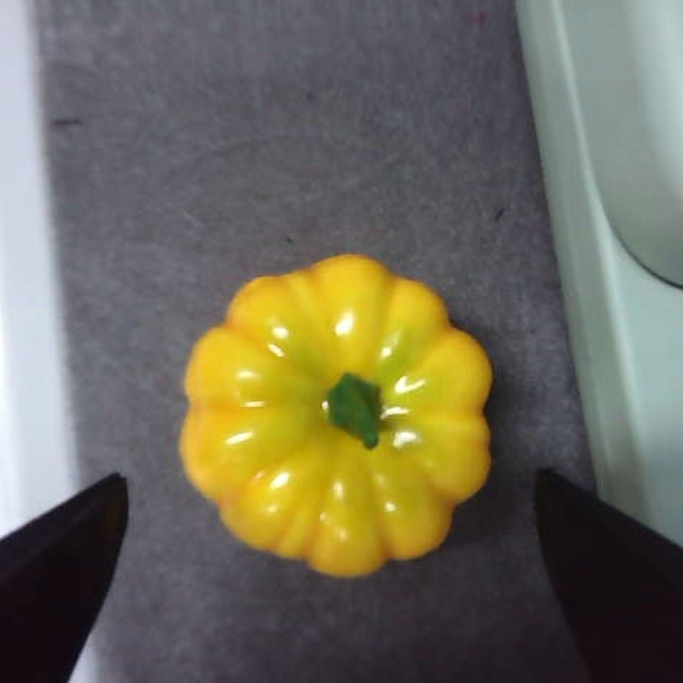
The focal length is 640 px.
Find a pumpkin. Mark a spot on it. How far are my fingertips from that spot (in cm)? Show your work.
Where the fingertips would meet: pixel (336, 493), depth ≈ 12.3 cm
Pumpkin: pixel (337, 413), depth ≈ 14.6 cm
Ahead = object depth - fingertip depth = 14.6 - 12.3 = 2.3 cm
Right of the fingertips ≈ 0.0 cm
Down from the fingertips ≈ -1.3 cm
Distance = √(ahead² + right² + down²) = √(2.3² + 0.0² + (-1.3)²) = 2.6 cm
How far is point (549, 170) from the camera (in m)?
0.170
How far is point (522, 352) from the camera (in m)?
0.202
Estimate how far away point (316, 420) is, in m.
0.149
